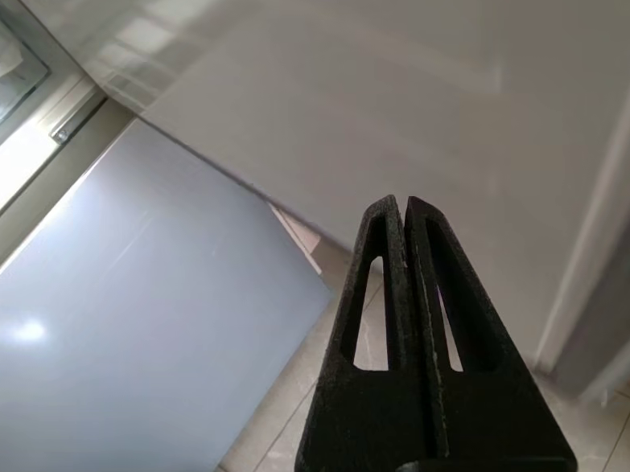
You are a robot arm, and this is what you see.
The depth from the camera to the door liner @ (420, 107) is 23.5 cm.
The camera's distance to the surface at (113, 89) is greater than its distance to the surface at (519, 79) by 39.8 cm.
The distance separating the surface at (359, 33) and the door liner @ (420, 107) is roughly 4.3 cm.
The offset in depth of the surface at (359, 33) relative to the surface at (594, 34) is 6.7 cm.
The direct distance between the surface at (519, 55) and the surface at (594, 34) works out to 2.7 cm.
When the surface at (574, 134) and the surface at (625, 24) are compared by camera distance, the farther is the surface at (574, 134).
